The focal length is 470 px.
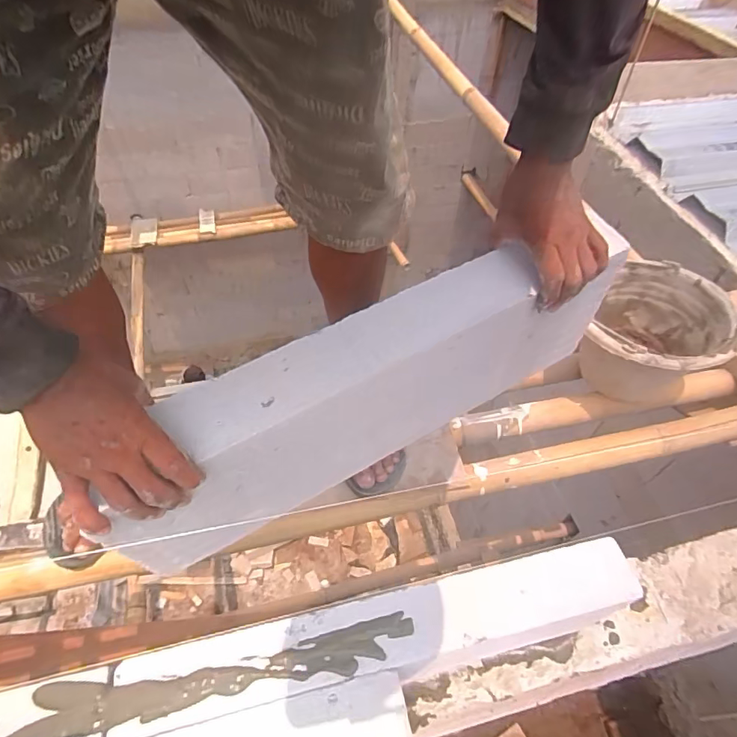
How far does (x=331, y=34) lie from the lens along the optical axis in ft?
1.294

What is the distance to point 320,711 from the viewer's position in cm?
45.6

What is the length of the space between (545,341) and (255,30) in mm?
449

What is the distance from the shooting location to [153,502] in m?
0.346

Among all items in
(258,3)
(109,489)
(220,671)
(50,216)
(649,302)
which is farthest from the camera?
(649,302)

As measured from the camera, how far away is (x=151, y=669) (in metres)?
0.474

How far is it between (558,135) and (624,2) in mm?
103

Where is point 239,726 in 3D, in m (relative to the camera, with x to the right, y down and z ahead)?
(-0.128, 0.355, 0.450)

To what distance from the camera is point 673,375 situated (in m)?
0.747

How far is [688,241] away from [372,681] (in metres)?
1.501

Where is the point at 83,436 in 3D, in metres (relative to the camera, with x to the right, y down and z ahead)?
(-0.208, 0.050, 0.341)

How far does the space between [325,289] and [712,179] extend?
1.572 metres

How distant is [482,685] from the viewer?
63.4 centimetres

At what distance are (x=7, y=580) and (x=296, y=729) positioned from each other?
0.485 meters

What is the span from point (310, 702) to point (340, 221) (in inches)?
19.85

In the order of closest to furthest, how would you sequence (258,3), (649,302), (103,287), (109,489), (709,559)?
(109,489) < (258,3) < (103,287) < (709,559) < (649,302)

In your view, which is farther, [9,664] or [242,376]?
[9,664]

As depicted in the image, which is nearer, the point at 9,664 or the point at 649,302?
the point at 649,302

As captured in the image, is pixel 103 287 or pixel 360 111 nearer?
pixel 360 111

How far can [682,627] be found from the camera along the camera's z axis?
0.667 meters

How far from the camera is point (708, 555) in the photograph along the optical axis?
0.761 m

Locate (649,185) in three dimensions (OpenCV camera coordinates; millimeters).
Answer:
(918, -597, 1554)

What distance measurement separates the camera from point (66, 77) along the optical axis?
0.393 metres
